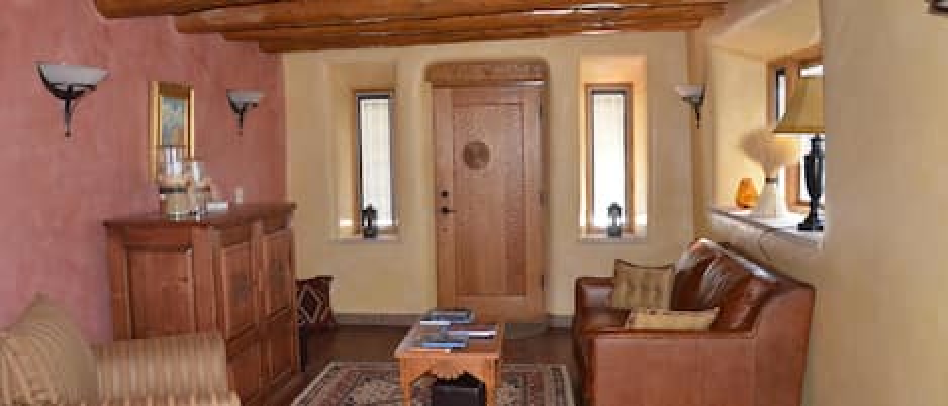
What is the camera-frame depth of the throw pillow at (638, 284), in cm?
453.9
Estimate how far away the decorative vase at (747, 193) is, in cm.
490.6
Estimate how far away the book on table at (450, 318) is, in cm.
416.0
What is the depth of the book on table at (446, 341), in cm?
367.0
